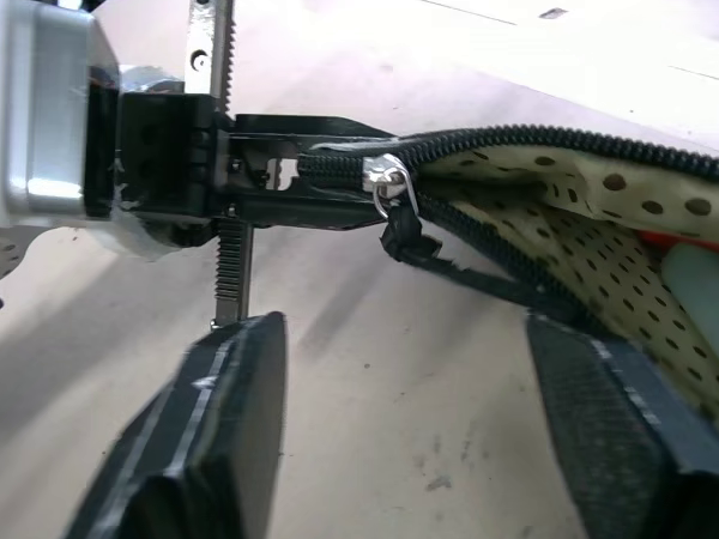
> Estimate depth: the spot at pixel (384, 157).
106 mm
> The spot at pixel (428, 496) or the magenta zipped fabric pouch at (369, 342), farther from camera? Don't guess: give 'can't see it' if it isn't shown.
can't see it
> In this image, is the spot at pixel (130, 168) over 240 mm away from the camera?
no
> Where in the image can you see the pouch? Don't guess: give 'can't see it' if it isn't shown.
(593, 217)
